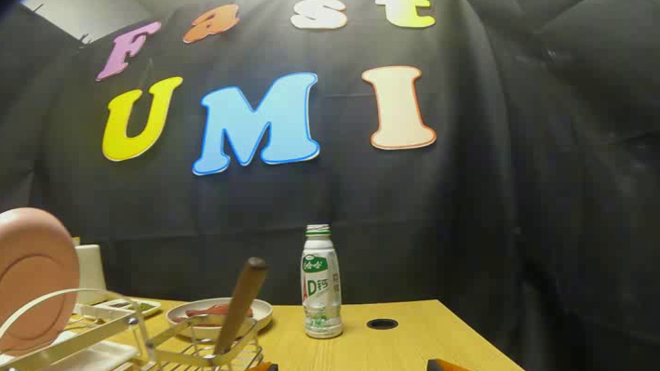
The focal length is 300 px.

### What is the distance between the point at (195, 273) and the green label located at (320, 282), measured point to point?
42.5cm.

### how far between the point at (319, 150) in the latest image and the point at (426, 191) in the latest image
27.8cm.

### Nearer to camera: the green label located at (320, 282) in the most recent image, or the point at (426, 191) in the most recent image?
The green label located at (320, 282) in the most recent image.

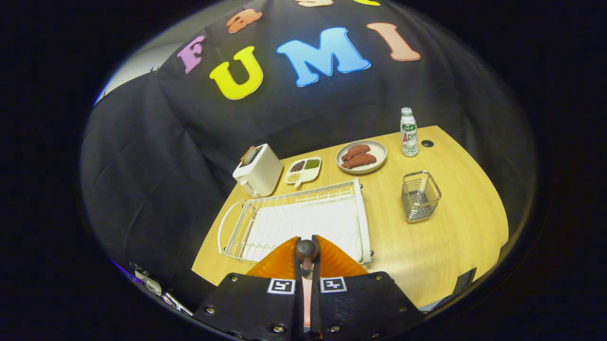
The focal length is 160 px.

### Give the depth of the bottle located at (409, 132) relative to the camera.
40.5cm.

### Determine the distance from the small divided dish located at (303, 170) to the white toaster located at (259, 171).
18.4cm.

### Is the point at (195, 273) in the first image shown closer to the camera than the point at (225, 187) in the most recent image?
Yes.

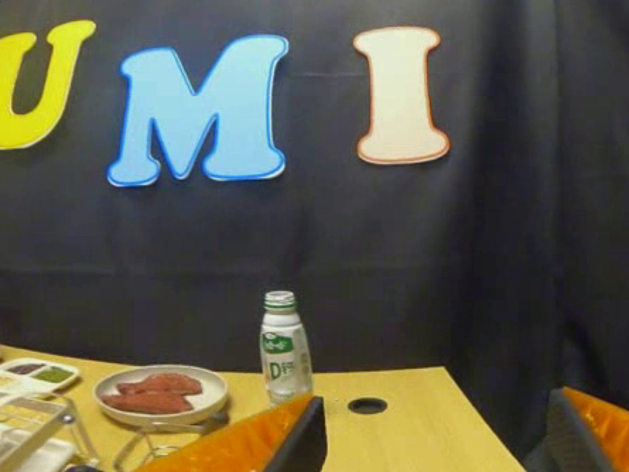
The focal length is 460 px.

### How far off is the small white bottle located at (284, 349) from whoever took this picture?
53.5cm.

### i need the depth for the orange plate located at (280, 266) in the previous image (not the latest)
9.0cm.

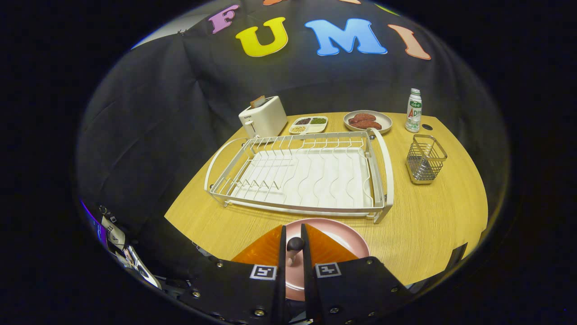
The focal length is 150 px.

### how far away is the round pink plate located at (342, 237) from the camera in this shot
21.8cm.

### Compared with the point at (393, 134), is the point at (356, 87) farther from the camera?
Yes.

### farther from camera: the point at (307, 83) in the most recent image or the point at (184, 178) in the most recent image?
The point at (184, 178) in the most recent image.

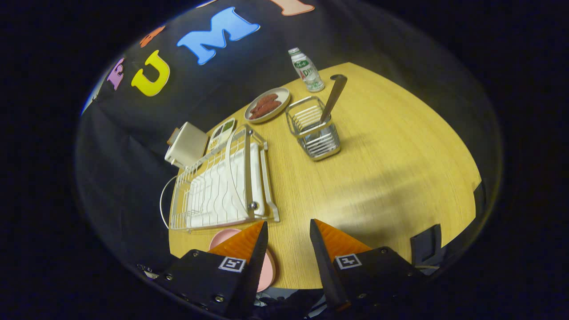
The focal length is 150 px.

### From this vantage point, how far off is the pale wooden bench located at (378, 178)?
20.4cm.

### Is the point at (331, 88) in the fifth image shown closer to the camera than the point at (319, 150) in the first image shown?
Yes.

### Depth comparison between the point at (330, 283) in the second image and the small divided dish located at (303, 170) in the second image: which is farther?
The small divided dish located at (303, 170) in the second image.

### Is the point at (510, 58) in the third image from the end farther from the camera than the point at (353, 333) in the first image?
Yes.

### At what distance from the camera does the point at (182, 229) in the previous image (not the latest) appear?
32.2cm.

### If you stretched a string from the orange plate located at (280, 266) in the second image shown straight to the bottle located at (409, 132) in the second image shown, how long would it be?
52.1cm.

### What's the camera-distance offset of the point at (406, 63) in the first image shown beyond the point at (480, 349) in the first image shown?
50.8cm.

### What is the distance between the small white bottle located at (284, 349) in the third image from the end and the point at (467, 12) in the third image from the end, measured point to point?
77.1cm.

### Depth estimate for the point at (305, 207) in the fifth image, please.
24.2cm.

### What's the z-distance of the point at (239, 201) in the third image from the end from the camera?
79.1cm.

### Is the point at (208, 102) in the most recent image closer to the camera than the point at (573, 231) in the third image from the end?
Yes.

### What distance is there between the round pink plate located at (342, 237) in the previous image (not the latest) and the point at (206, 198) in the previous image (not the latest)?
41.6cm.

